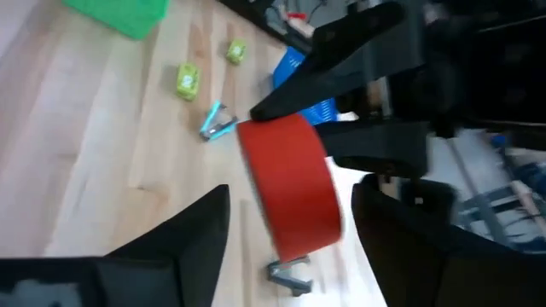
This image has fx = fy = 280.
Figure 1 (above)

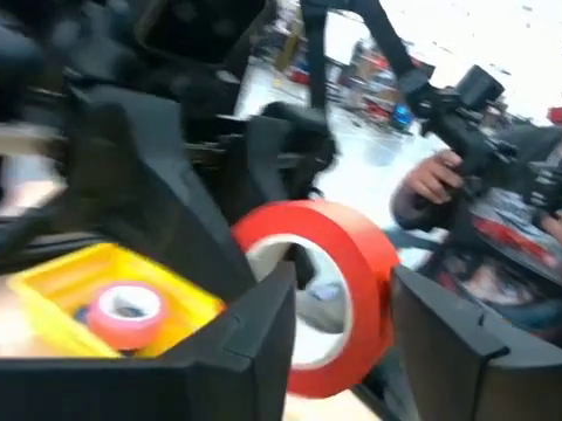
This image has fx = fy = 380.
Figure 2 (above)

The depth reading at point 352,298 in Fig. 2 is 4 inches.
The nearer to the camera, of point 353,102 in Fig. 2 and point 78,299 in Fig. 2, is point 78,299 in Fig. 2.
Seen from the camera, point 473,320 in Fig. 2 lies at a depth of 3 inches.
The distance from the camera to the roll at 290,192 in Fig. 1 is 4 inches.
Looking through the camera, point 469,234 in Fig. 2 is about 25 inches away.
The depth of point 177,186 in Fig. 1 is 12 inches.
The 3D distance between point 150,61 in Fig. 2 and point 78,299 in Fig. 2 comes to 10 inches.
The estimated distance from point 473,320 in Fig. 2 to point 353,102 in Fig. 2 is 131 inches.
